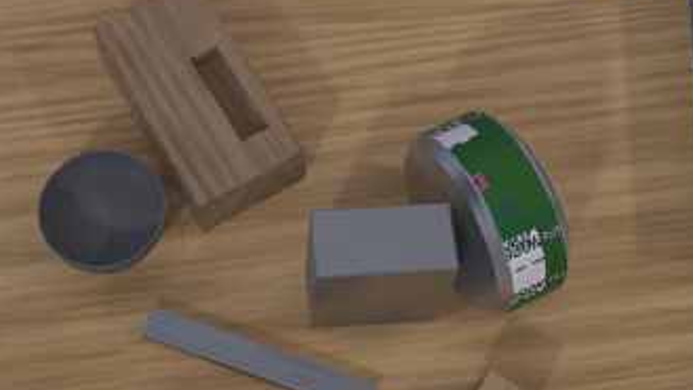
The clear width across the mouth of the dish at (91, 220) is 5.6 cm.
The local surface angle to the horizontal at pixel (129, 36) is 0°.
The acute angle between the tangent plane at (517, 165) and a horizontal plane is 1°.
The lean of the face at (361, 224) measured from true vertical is 90°.
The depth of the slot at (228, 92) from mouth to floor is 1.1 cm.
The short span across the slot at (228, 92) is 1.5 cm.
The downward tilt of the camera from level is 66°.
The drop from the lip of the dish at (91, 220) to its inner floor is 1.9 cm.
